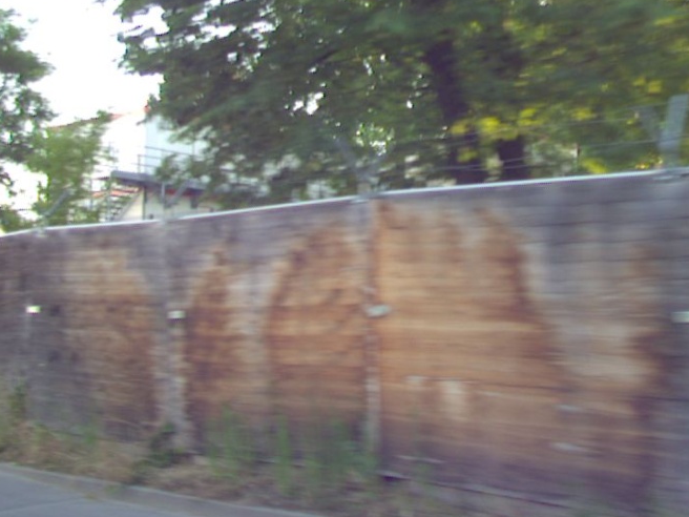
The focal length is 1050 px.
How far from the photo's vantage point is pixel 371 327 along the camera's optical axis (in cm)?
785

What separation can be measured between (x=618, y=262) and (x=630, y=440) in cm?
106

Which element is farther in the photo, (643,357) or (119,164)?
(119,164)

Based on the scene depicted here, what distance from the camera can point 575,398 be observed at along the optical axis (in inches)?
263

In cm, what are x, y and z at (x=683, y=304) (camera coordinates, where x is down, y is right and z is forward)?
(27, 198, 622)

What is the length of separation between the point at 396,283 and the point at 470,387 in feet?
3.08

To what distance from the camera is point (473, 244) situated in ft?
23.6

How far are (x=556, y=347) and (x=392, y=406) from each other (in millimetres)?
1462

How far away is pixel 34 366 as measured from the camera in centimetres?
1087

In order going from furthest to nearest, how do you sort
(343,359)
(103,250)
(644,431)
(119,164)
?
1. (119,164)
2. (103,250)
3. (343,359)
4. (644,431)

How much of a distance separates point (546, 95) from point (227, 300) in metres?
3.36

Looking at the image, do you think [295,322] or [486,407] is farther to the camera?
[295,322]

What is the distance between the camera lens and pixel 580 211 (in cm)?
664

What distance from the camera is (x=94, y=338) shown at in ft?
33.5

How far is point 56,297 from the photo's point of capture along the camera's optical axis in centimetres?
1072

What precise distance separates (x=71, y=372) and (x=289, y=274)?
3.27 metres

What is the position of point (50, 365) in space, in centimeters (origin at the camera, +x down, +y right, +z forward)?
(107, -304, 1067)

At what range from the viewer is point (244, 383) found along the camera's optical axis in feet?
28.6

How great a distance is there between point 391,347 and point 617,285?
1.85 meters

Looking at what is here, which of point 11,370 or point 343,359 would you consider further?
point 11,370

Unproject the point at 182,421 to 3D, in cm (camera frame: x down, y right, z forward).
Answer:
(141, -146, 925)

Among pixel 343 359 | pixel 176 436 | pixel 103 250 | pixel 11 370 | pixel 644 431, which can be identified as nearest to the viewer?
pixel 644 431

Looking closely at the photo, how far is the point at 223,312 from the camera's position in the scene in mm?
8915
